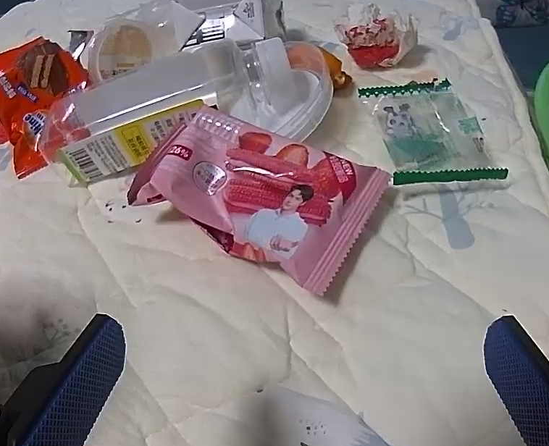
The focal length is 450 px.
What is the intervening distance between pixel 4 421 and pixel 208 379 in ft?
0.383

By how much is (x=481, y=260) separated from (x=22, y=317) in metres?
0.238

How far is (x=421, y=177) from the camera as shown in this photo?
217mm

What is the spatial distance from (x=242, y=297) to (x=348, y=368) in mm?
59

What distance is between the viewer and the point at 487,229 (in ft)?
0.688

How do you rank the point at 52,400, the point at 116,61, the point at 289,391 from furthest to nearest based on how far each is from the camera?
1. the point at 116,61
2. the point at 289,391
3. the point at 52,400

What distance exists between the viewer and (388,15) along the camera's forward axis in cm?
29.8

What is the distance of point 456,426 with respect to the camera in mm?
150

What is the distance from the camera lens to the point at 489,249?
0.202 m

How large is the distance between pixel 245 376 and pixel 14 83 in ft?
0.911

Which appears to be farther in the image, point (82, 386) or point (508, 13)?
point (508, 13)

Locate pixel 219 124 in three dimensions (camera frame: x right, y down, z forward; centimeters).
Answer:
(-2.9, -5.2, 23.0)

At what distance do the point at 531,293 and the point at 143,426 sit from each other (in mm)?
180

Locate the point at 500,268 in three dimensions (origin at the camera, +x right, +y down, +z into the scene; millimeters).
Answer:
(107, 23, 194)

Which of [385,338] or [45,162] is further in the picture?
[45,162]

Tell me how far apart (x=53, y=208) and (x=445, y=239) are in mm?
235

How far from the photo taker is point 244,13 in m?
0.274

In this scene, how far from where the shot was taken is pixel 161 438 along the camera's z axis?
0.162 meters

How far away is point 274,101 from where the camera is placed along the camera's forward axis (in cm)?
25.4

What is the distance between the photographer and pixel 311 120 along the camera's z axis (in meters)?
0.250

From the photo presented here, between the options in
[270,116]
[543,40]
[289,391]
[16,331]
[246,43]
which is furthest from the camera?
[543,40]

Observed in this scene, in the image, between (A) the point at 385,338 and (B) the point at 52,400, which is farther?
(A) the point at 385,338

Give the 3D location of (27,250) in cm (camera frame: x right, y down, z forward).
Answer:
(-15.1, 1.9, 24.3)
